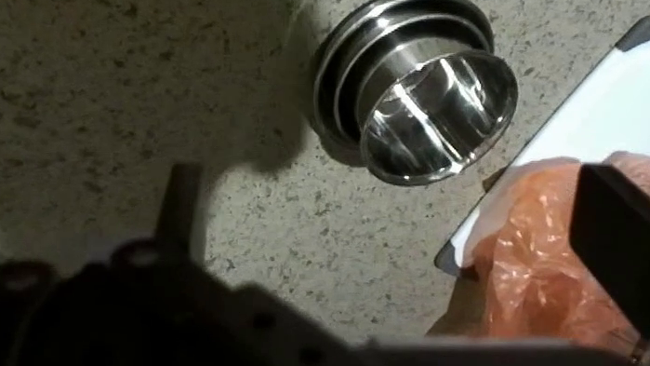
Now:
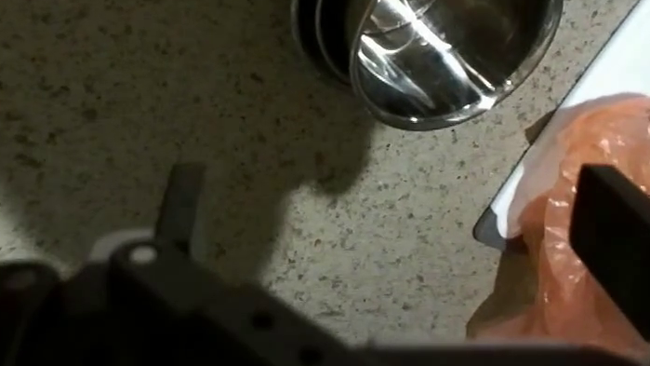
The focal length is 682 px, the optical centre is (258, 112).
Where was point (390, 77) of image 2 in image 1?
[385, 144]
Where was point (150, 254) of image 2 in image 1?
on the gripper
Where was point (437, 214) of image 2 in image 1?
[407, 245]
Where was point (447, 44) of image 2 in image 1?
[426, 115]
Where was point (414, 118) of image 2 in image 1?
[406, 177]
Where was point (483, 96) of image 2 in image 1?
[453, 162]
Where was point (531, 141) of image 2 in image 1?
[486, 189]
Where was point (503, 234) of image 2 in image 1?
[459, 263]
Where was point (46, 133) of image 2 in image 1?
[111, 167]
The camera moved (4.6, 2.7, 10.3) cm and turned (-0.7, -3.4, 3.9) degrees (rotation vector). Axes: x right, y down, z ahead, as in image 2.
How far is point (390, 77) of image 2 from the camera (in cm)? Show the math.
In image 1: (385, 144)
Lens distortion: small
Without the rotation = (385, 144) rotated by (0.7, 3.4, -3.9) degrees = (429, 126)
Parallax in y = 126 - 77 = 49 px
Pixels from centre = 126 - 112 = 14 px
Depth = (focal length × move down - pixels from centre × move ahead) / parallax = (682 × 2.7 - 14 × 10.3) / 49 = (1841.4 - 144.2) / 49 = 1697.2 / 49 = 34.6 cm
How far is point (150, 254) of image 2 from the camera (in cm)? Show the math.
In image 1: it moves with the camera, so can't triangulate
Depth ≈ 11.5 cm
